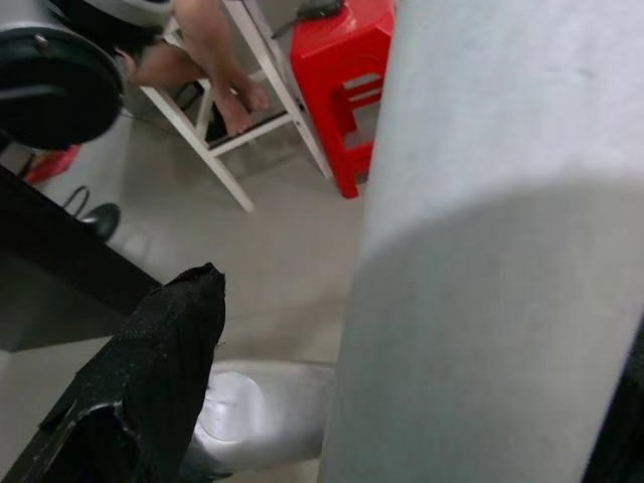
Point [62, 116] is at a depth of 0.22 meters.
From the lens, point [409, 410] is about 0.06 meters away.
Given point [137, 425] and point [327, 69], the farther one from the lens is point [327, 69].
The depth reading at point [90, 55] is 0.21 meters.
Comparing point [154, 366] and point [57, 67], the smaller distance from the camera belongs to point [154, 366].
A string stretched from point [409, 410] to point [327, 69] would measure 0.96 meters.
